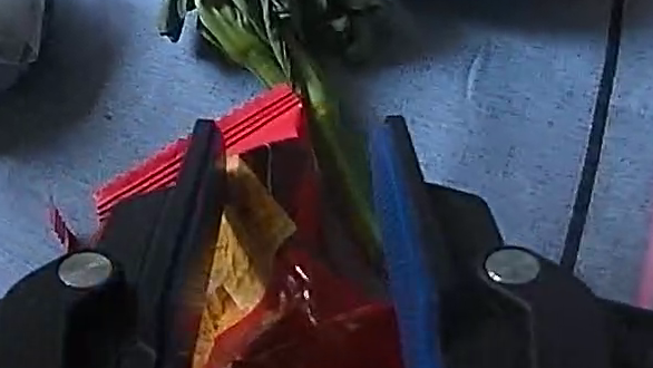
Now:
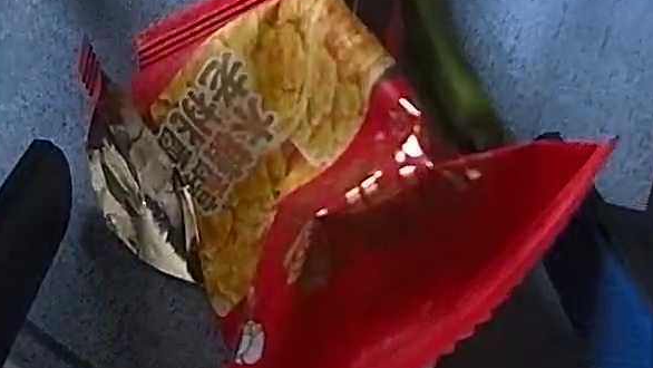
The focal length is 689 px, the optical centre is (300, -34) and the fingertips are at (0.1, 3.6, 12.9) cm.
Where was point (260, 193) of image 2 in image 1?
[204, 326]
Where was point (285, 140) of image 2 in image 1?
[218, 286]
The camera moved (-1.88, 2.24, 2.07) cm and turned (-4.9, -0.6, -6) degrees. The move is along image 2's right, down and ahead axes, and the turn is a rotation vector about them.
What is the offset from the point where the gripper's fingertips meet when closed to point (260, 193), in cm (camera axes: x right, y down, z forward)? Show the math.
Same point in image 1: (204, 326)
Lens distortion: too large to triangulate
Estimated depth: about 10.9 cm
Right of the camera = (x - centre x) * depth / focal length = (260 - 300) * 10.9 / 689 = -0.6 cm
Down from the camera = (y - centre y) * depth / focal length = (193 - (-34)) * 10.9 / 689 = 3.6 cm
Offset = (right, down, depth) - fingertips = (-0.6, 3.6, 10.9) - (0.1, 3.6, 12.9) = (-0.7, 0.0, -2.0) cm
Between the fingers? yes
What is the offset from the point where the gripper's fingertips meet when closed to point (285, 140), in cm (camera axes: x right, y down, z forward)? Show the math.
Same point in image 1: (218, 286)
Lens distortion: too large to triangulate
Estimated depth: about 10.9 cm
Right of the camera = (x - centre x) * depth / focal length = (285 - 300) * 10.9 / 689 = -0.2 cm
Down from the camera = (y - centre y) * depth / focal length = (140 - (-34)) * 10.9 / 689 = 2.8 cm
Offset = (right, down, depth) - fingertips = (-0.2, 2.8, 10.9) - (0.1, 3.6, 12.9) = (-0.3, -0.8, -2.0) cm
Between the fingers? maybe
